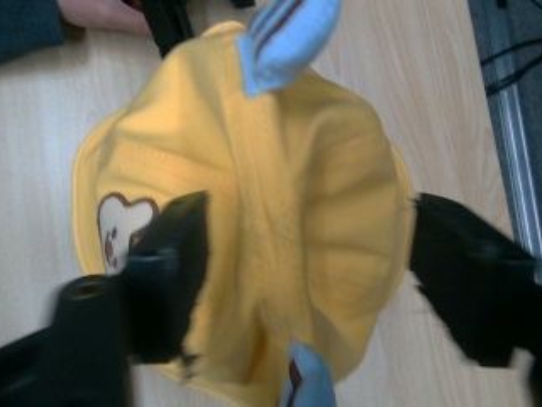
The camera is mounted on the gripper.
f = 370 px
> What's the camera's distance to point 65,255? I need it in cm.
Point 65,255 appears at a camera distance of 36.1 centimetres.
> I'd like the distance from the camera to point 515,104. I need it in cm.
From the viewpoint of this photo, point 515,104 is 123.0 centimetres away.
> Is point 464,331 more distant from the camera than 20 centimetres? Yes or no?
No.
> How far from the camera would you say point 385,43 is? I need it in cm.
In this image, the depth of point 385,43 is roughly 44.9 centimetres.
> How much distance separates the camera from point 419,379? I need it in cm.
Along the camera's viewing axis, point 419,379 is 42.2 centimetres out.
